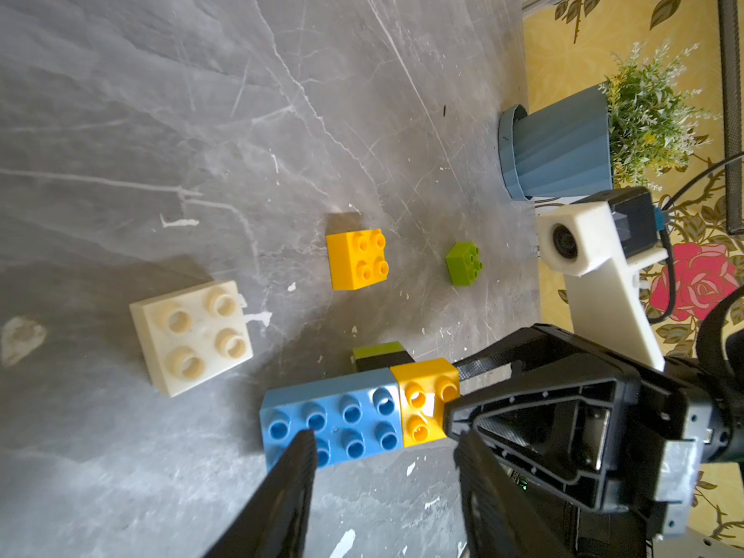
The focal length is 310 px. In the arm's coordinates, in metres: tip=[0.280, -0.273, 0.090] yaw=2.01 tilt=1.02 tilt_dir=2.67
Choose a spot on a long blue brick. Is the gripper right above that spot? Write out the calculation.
Long blue brick: pixel (335, 420)
Spot straight below the gripper: (280, 411)
Offset right in the picture: about 0.019 m
Offset up in the picture: about -0.006 m
Picture right, in the arm's axes = (cos(yaw), sin(yaw)) = (cos(2.01), sin(2.01)) = (-0.425, 0.905)
Picture up, in the arm's axes = (-sin(yaw), cos(yaw)) = (-0.905, -0.425)
Move = offset right * picture right + offset up * picture up = 0.019 * (-0.425, 0.905) + (-0.006) * (-0.905, -0.425) = (-0.003, 0.020) m
Target = tip + move = (0.280, -0.273) + (-0.003, 0.020) = (0.277, -0.253) m
Distance to move = sqrt((-0.003)^2 + 0.020^2) = 0.02022 m
Lined up (within 0.02 m)? 0.02022 >= 0.02, so no
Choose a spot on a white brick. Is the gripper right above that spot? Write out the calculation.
White brick: pixel (191, 338)
Spot straight below the gripper: (280, 411)
Offset right in the picture: about -0.031 m
Offset up in the picture: about 0.030 m
Picture right, in the arm's axes = (cos(yaw), sin(yaw)) = (cos(2.01), sin(2.01)) = (-0.425, 0.905)
Picture up, in the arm's axes = (-sin(yaw), cos(yaw)) = (-0.905, -0.425)
Move = offset right * picture right + offset up * picture up = -0.031 * (-0.425, 0.905) + 0.030 * (-0.905, -0.425) = (-0.014, -0.041) m
Target = tip + move = (0.280, -0.273) + (-0.014, -0.041) = (0.266, -0.314) m
Distance to move = sqrt((-0.014)^2 + (-0.041)^2) = 0.043 m
Lined up (within 0.02 m)? 0.043 >= 0.02, so no
